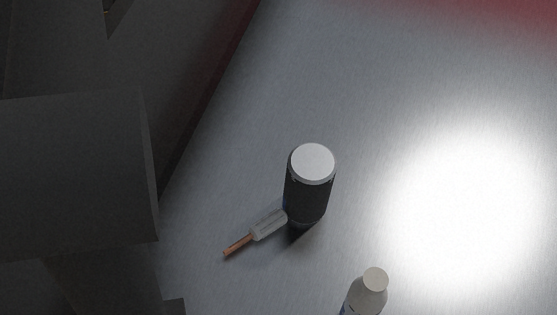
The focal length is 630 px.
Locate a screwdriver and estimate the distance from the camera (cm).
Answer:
[261, 228], 88.3 cm

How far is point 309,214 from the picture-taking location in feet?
2.913

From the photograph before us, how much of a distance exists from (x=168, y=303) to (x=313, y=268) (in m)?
0.282

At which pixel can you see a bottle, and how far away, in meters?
(366, 293), 0.726 meters

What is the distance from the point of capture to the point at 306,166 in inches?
32.51

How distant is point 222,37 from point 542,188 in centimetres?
59.7

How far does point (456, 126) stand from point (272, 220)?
0.358 metres

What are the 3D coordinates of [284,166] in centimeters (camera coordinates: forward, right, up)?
(96.8, 0.9, -1.4)

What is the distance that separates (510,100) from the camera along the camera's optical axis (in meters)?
1.064

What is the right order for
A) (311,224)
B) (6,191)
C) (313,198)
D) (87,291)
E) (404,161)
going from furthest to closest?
(404,161) → (311,224) → (313,198) → (87,291) → (6,191)

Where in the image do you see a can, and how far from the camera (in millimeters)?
(309, 182), 816 millimeters

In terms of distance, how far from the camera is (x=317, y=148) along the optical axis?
0.842m

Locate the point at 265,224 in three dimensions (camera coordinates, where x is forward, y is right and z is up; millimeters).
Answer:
(886, -19, -95)

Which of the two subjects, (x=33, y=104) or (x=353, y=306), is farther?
(x=353, y=306)

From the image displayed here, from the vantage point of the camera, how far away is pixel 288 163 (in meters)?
0.831

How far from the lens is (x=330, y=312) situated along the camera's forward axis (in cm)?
84.8

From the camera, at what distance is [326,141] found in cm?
99.7

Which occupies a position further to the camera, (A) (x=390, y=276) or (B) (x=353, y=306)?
(A) (x=390, y=276)

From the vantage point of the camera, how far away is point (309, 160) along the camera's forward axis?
831mm

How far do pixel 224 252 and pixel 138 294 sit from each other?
415 millimetres
